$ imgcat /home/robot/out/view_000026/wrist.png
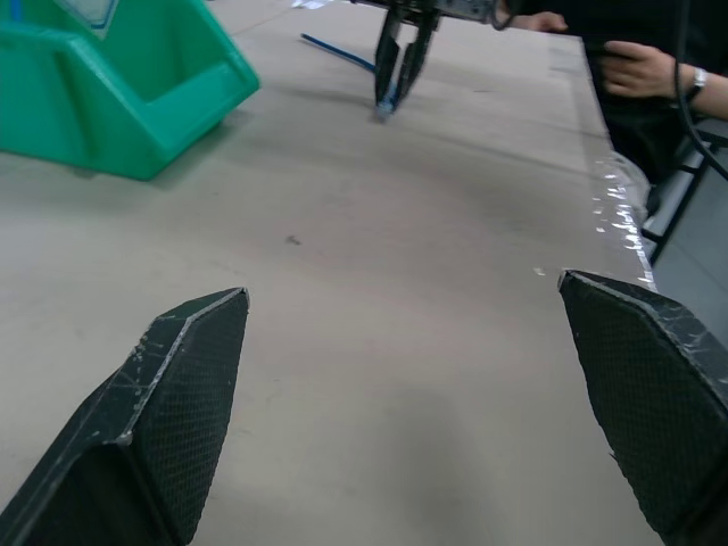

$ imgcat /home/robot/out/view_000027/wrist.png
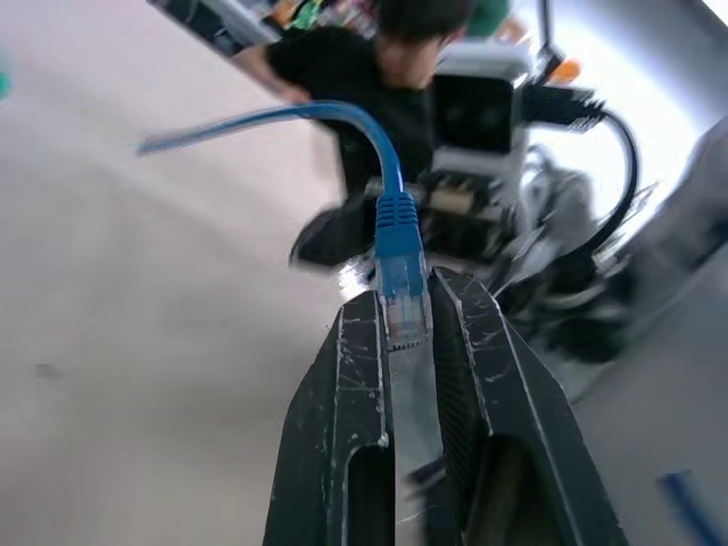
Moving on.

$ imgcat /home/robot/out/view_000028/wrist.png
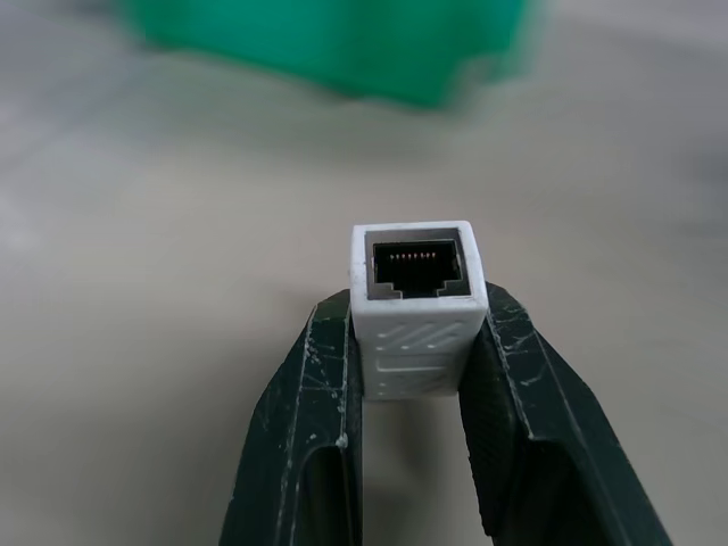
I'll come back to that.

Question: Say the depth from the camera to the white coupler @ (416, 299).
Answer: 7.1 centimeters

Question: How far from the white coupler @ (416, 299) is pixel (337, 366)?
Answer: 1.6 centimeters

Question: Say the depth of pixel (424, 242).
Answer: 7.8 centimeters

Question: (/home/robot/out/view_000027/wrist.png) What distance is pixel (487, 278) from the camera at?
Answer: 23.8 centimeters

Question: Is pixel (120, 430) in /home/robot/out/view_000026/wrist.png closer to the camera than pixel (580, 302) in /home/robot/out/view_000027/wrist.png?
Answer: yes

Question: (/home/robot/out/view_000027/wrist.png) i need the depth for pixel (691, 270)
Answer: 25.9 centimeters

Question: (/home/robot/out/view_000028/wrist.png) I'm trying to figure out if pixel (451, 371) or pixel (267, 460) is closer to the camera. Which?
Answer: pixel (267, 460)

